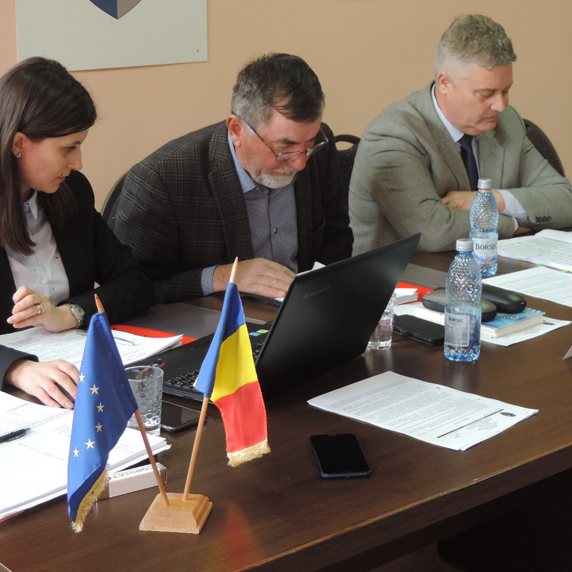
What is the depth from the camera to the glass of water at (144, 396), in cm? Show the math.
Edges: (152, 365), (148, 434)
True size across the view ≈ 10.3 cm
Size in pixels = sqrt((152 - 148)^2 + (434 - 365)^2) = 69 px
Focal length ≈ 1270 px
Distance from the camera = focal length * true size / size in pixels = 1270 * 10.3 / 69 = 189.6 cm
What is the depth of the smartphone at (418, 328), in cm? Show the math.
Edges: (393, 321), (444, 337)
True size across the view ≈ 10.3 cm
Size in pixels = sqrt((444 - 393)^2 + (337 - 321)^2) = 53 px
Distance from the camera = focal length * true size / size in pixels = 1270 * 10.3 / 53 = 246.8 cm
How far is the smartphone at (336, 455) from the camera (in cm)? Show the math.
Edges: (310, 436), (370, 473)
True size across the view ≈ 10.0 cm
Size in pixels = sqrt((370 - 310)^2 + (473 - 436)^2) = 70 px
Distance from the camera = focal length * true size / size in pixels = 1270 * 10.0 / 70 = 181.4 cm
